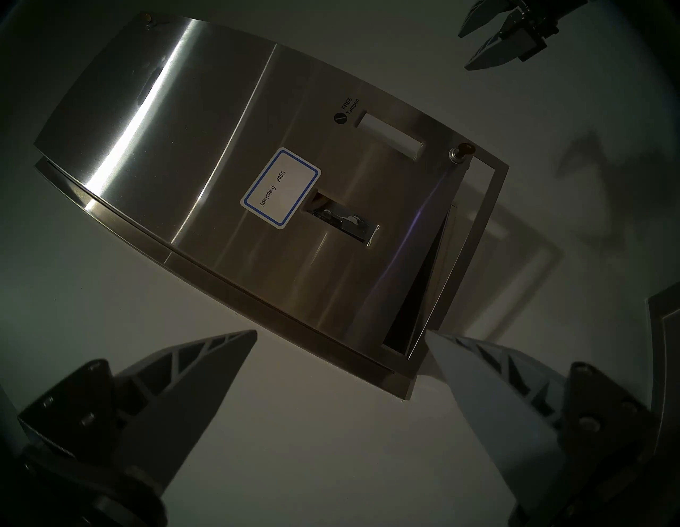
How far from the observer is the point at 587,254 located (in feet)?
1.908

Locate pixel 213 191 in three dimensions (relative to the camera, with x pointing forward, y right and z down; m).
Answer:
(0.292, -0.148, -0.086)

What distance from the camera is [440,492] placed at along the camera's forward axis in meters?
0.280

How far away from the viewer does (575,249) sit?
1.879 feet

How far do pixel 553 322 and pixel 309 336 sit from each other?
47.8cm

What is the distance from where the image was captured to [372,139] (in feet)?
0.988

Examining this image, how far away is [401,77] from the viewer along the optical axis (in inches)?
21.26

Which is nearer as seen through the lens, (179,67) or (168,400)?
(168,400)

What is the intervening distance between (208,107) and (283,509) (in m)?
0.481

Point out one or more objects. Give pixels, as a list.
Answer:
- small lock (459,152)

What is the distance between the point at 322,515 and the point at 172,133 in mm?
488

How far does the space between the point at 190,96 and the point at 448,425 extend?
555 millimetres

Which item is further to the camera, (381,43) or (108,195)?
(381,43)

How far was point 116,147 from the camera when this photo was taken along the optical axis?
28.6 centimetres

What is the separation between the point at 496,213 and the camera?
53.4cm

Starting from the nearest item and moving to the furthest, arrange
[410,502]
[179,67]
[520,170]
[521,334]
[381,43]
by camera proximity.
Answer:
1. [410,502]
2. [179,67]
3. [521,334]
4. [381,43]
5. [520,170]

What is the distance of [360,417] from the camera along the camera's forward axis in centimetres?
30.0

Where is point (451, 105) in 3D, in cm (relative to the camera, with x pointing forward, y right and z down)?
(54.7, 25.6, -36.4)
